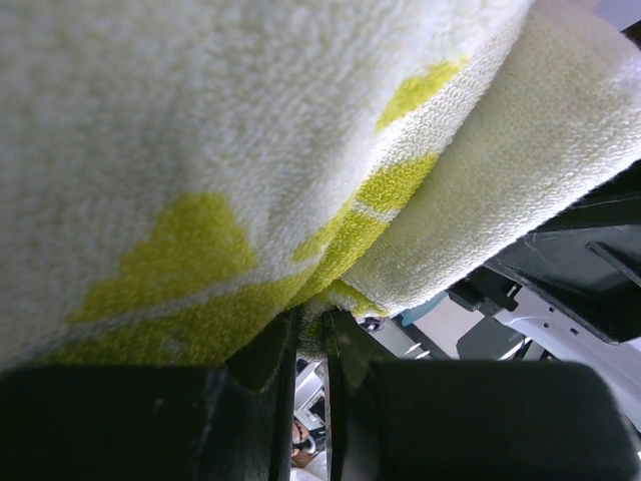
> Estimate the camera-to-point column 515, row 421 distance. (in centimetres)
3.0
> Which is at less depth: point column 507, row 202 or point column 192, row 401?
point column 192, row 401
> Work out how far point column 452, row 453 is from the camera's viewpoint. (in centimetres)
2.9
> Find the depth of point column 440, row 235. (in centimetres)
12.0
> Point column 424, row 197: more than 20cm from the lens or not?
no
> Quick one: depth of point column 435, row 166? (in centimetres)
11.0
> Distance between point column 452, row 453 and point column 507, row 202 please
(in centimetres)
9.2
